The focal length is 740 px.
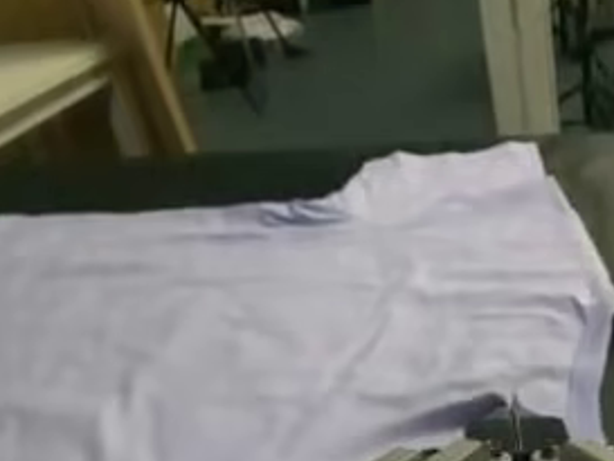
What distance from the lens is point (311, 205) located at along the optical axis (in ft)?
1.974

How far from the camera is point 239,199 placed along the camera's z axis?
0.660 m

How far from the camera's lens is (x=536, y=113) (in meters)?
1.258

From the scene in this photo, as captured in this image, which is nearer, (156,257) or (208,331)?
(208,331)

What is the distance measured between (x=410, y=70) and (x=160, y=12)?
1542mm

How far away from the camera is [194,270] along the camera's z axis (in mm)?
559

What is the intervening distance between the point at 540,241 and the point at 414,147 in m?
0.213

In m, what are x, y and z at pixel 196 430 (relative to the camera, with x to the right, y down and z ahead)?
(-0.055, 0.104, 0.403)

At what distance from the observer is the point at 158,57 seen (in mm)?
1320

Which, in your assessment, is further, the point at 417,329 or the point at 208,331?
the point at 208,331

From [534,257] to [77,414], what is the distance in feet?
0.935

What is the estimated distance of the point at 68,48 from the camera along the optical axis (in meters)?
1.429

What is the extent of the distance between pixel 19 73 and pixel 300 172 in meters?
0.784

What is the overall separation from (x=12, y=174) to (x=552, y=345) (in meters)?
0.620

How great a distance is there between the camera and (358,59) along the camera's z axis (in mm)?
4029

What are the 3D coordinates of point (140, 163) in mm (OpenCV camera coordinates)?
(-157, -66, 784)

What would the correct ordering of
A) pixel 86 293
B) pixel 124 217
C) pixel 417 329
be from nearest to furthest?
pixel 417 329, pixel 86 293, pixel 124 217

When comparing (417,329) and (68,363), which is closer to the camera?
(417,329)

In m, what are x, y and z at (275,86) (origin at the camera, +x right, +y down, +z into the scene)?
(-0.139, -0.724, 3.888)

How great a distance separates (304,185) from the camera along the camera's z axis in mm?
655

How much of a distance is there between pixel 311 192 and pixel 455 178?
12.2 cm

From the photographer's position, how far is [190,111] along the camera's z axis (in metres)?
3.741

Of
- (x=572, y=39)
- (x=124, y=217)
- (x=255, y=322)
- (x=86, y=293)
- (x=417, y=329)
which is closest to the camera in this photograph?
(x=417, y=329)
